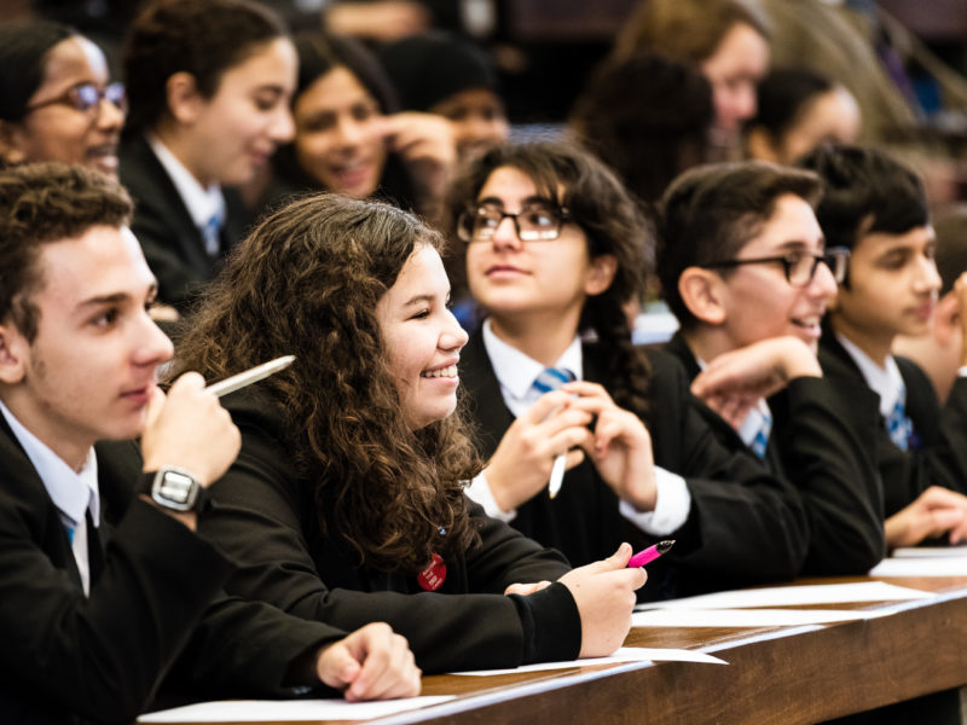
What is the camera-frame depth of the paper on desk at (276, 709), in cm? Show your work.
Opposite edges: (143, 715), (426, 707)
Physical size parallel to the image plane ~ 31.4 cm
Size in the image = sqrt((426 - 143)**2 + (715 - 707)**2) = 283 px
Focal length ~ 2990 px
Depth = focal length * physical size / size in the image = 2990 * 31.4 / 283 = 331.8 cm
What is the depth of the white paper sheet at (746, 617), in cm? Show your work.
Opposite edges: (632, 615), (890, 614)
Physical size parallel to the image plane ~ 38.3 cm
Size in the image = sqrt((890 - 632)**2 + (615 - 614)**2) = 258 px
Depth = focal length * physical size / size in the image = 2990 * 38.3 / 258 = 443.9 cm
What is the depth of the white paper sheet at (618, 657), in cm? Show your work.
Opposite edges: (454, 672), (723, 660)
Physical size parallel to the image plane ~ 34.0 cm
Size in the image = sqrt((723 - 454)**2 + (672 - 660)**2) = 269 px
Depth = focal length * physical size / size in the image = 2990 * 34.0 / 269 = 377.9 cm
